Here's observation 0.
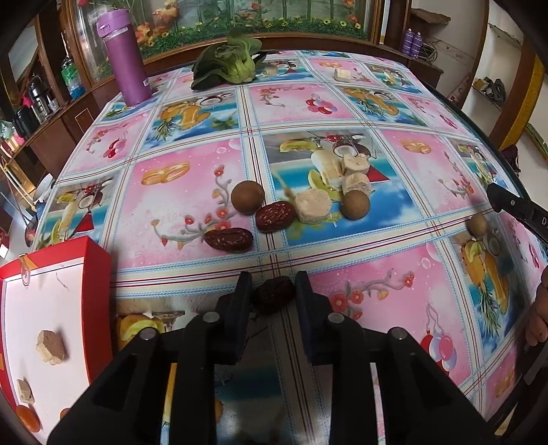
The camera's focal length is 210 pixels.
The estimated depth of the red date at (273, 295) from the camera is 11 centimeters.
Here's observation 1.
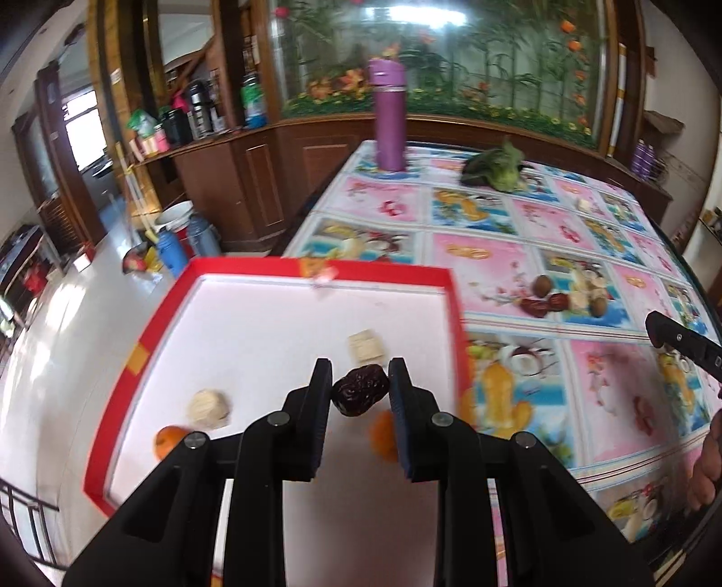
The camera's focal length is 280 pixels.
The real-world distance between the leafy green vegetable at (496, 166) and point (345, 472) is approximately 48 centimeters.
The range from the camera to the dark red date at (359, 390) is 12 centimeters.
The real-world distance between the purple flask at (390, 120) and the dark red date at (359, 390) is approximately 47 centimeters.
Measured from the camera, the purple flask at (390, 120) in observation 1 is 42 centimeters away.
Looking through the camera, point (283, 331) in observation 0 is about 11 centimeters away.
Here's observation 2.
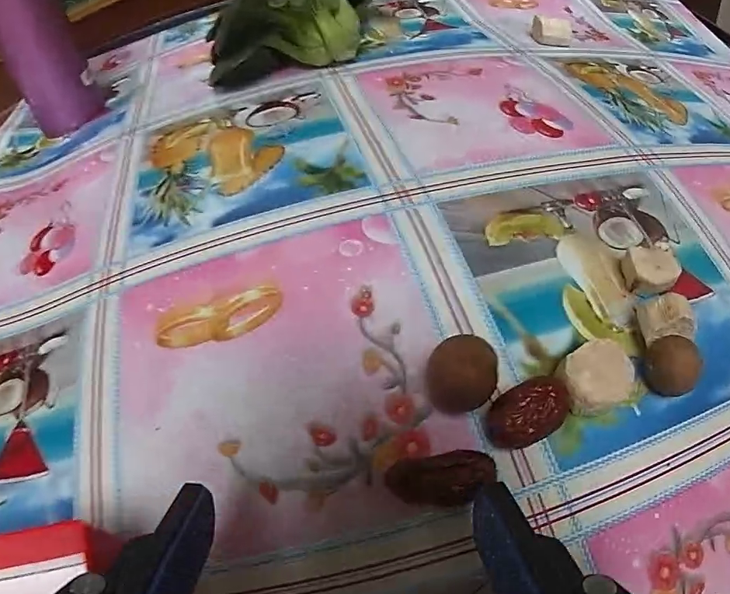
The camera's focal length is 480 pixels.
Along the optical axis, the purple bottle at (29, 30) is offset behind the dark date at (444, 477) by 13 centimeters.
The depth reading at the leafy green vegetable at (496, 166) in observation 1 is 39 centimeters.
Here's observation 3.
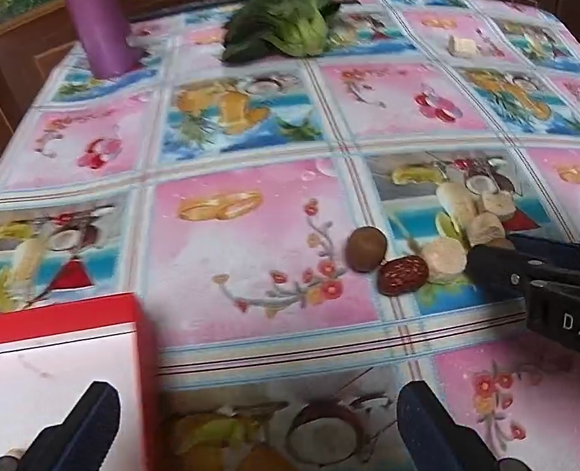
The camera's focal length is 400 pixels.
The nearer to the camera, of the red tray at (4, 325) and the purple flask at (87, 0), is the red tray.
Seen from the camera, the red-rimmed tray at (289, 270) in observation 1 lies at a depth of 25 centimeters.
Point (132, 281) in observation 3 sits 21 centimeters from the camera.
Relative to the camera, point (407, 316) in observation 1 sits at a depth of 23 centimeters.
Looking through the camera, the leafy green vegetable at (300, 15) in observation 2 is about 28 centimeters away.
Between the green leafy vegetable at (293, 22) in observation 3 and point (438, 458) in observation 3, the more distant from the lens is the green leafy vegetable at (293, 22) in observation 3.
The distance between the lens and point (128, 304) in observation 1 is 134 centimeters.
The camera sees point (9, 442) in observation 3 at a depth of 14 centimeters.
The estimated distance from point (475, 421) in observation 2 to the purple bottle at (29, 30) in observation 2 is 39 centimeters.
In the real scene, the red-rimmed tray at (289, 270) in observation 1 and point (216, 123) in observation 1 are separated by 152 centimeters, point to point.
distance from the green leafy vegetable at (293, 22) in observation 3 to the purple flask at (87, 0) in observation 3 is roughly 22 centimeters
